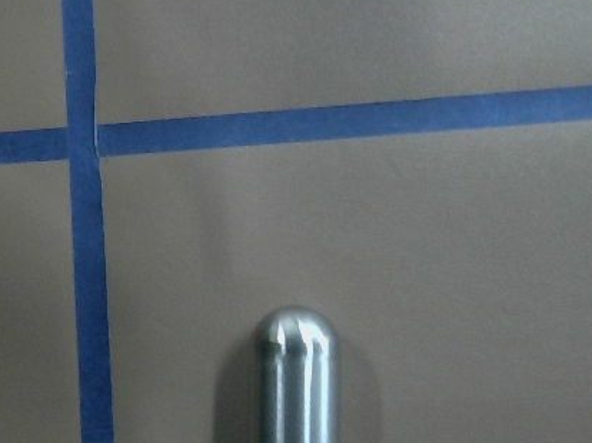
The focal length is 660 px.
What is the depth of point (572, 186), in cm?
18.7
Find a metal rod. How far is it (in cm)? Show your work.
Location: (295, 339)
Edges: (259, 432), (336, 432)
Apparent size = 336 - 259 = 77 px
Actual size ≈ 2.2 cm
Distance = focal length × actual size / apparent size = 660 × 2.2 / 77 = 18.9 cm
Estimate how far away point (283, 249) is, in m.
0.192
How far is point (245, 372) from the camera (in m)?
0.191
